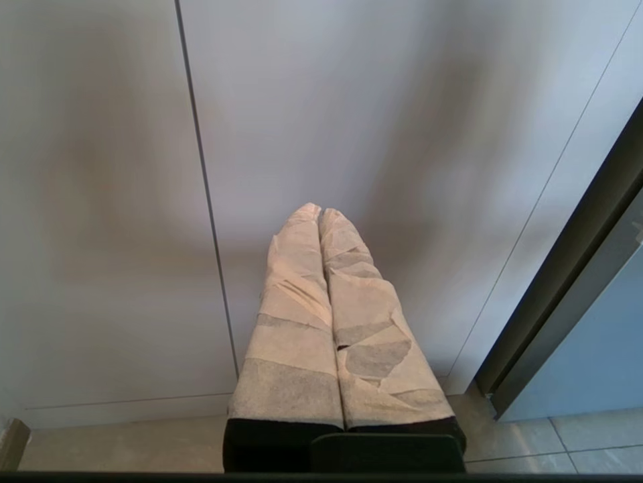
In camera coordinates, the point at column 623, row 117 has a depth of 22in.
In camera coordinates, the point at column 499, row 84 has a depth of 20in.
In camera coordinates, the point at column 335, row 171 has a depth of 21in.
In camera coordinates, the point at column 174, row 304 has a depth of 26in.
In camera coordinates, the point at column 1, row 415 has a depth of 31in.
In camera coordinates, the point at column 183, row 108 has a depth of 17in.
